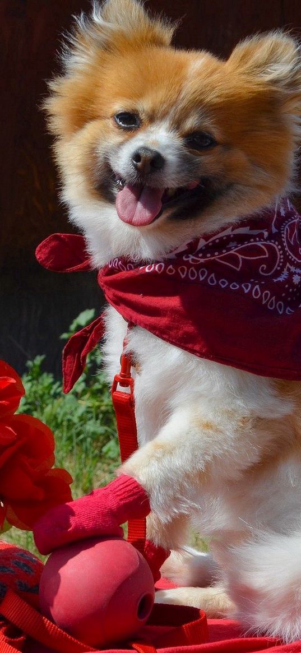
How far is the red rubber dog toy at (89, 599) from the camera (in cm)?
82.4
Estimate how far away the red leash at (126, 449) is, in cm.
92.7
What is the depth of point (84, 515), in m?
0.837
